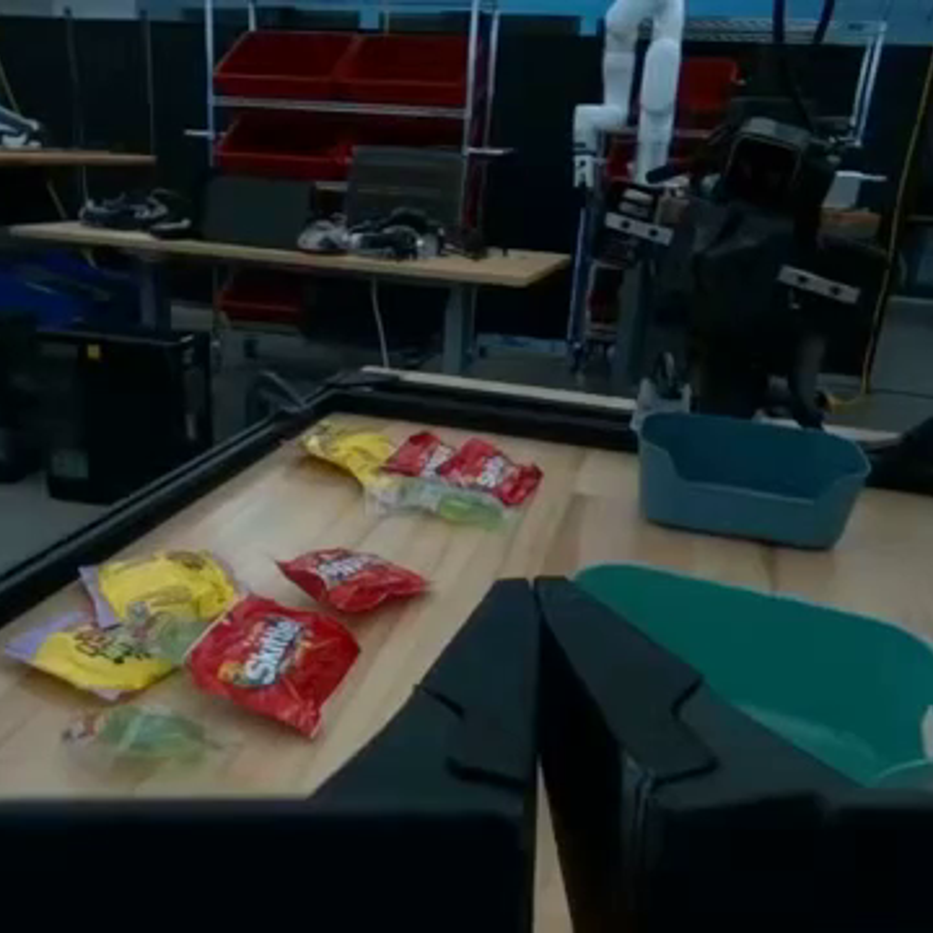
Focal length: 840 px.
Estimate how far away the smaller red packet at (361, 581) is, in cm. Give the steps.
Real size ≈ 7.5 cm
Edges: (294, 581), (426, 581)
Apparent size = 426 - 294 = 132 px
Distance from the camera = focal length · real size / apparent size = 840 · 7.5 / 132 = 47.7 cm
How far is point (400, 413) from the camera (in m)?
0.796
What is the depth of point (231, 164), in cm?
345.5
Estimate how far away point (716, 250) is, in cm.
50.7
